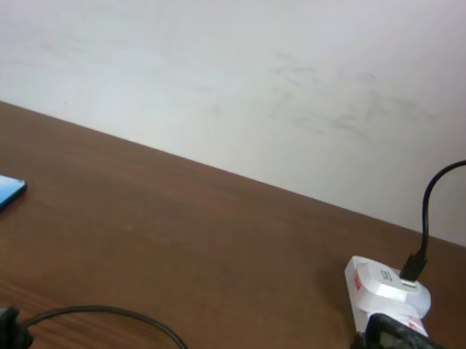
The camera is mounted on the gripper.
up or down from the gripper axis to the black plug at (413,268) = down
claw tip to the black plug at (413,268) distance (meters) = 0.333
